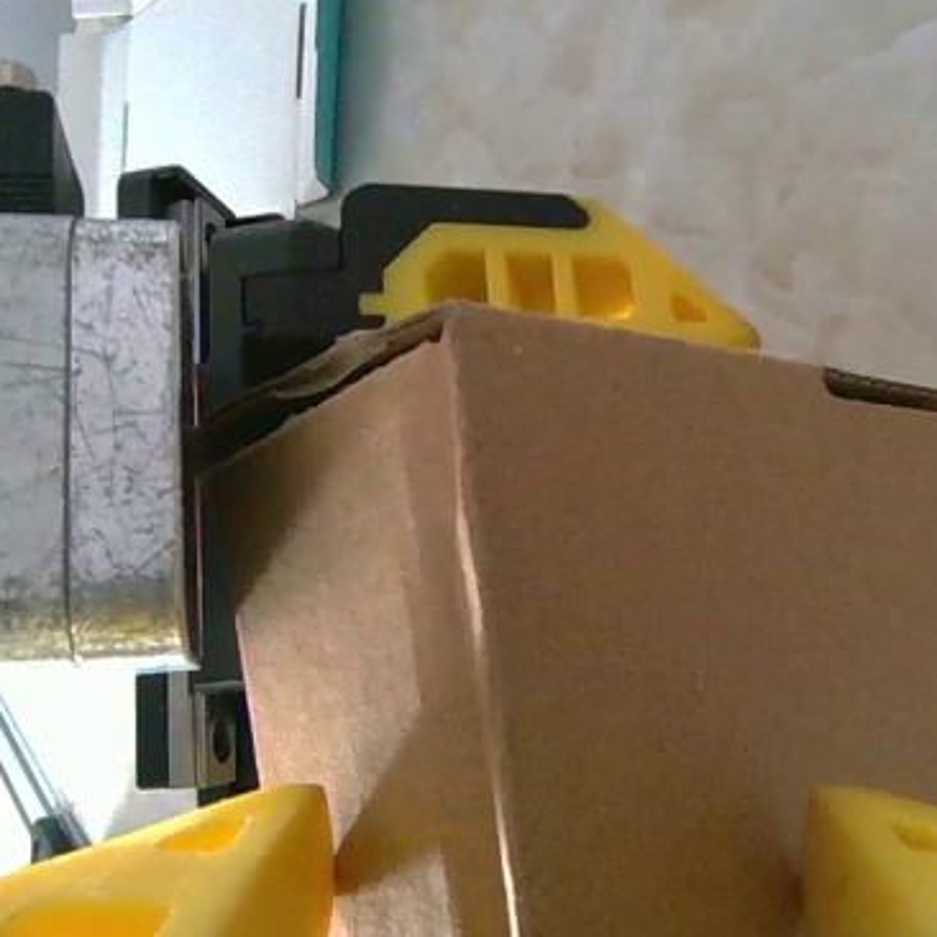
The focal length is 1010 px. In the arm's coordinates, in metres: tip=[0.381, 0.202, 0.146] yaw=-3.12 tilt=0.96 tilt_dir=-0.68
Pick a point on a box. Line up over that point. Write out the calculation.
Box: pixel (769, 651)
Going straight down, the gripper lands at: (570, 836)
Gap right in the picture ≈ 0.008 m
Gap up in the picture ≈ 0.017 m
Picture right, in the arm's axes = (cos(yaw), sin(yaw)) = (cos(-3.12), sin(-3.12)) = (-1.000, -0.022)
Picture up, in the arm's axes = (-sin(yaw), cos(yaw)) = (0.022, -1.000)
Move = gap right × picture right + gap up × picture up = 0.008 × (-1.000, -0.022) + 0.017 × (0.022, -1.000) = (-0.008, -0.017) m
New position = tip + move = (0.381, 0.202) + (-0.008, -0.017) = (0.373, 0.185) m
Distance to move = √((-0.008)² + (-0.017)²) = 0.019 m
Lined up to begin with (within 0.02 m)? 0.019 < 0.02, so yes
